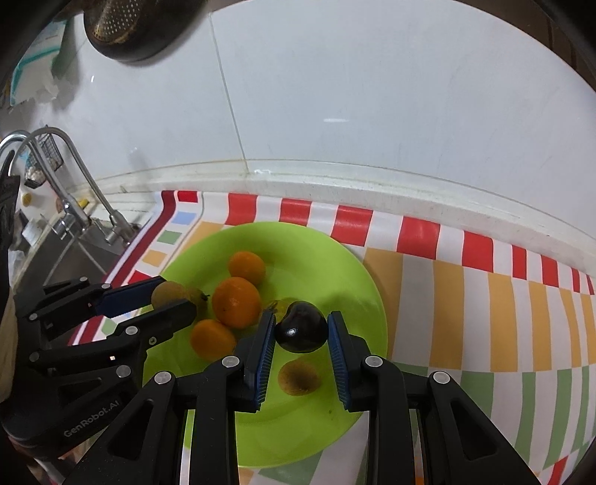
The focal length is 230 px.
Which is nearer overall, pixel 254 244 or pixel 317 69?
pixel 317 69

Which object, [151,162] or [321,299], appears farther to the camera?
[151,162]

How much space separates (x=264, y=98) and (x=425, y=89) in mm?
148

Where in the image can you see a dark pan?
(123, 29)

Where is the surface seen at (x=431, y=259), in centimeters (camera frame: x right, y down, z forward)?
(13.1, 0.3, 20.5)

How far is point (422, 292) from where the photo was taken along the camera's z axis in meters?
0.18

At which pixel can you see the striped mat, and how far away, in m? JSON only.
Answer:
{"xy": [465, 298], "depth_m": 0.173}

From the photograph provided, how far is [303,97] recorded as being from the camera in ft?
0.57

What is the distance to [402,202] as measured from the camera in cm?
21.4

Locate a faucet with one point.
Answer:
(75, 157)

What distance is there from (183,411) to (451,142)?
0.853 feet

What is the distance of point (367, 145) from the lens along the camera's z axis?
0.637 ft

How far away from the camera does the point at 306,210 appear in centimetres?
24.8

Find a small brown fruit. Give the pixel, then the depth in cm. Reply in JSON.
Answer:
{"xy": [298, 377], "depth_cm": 13.1}

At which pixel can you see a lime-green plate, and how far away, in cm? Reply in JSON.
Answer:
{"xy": [335, 261], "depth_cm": 19.5}

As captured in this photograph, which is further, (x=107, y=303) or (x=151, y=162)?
(x=151, y=162)

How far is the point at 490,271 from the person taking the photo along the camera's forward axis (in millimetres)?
185

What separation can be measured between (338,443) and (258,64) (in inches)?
12.35

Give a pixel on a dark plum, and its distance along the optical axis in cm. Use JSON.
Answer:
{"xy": [301, 327], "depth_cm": 10.9}

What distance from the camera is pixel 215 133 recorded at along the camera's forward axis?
226 mm

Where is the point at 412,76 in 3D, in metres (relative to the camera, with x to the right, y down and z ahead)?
(0.090, -0.146, 0.127)

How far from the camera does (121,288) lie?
11.4 cm

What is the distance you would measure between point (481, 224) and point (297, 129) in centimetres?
21.9
